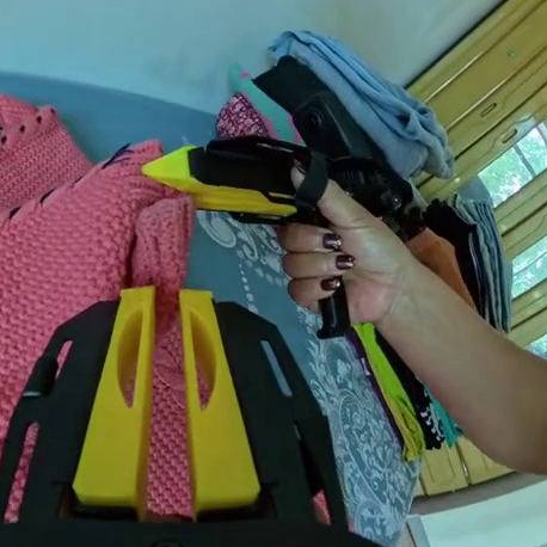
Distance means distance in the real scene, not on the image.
The straight-line distance between the spot at pixel (206, 262) and the spot at pixel (411, 72) is 1.807 meters.
The straight-line distance between the spot at pixel (53, 166) and the spot at pixel (319, 370) is 0.605 meters.
The straight-line distance between the spot at pixel (61, 147) and the spot at pixel (251, 36) is 0.701 meters.
Of the spot at pixel (53, 166) and the spot at pixel (319, 370), the camera is closer to the spot at pixel (53, 166).
The spot at pixel (206, 262) lies at roughly 0.583 meters from the camera.
The camera is separated from the spot at pixel (61, 147) by 0.384 meters.
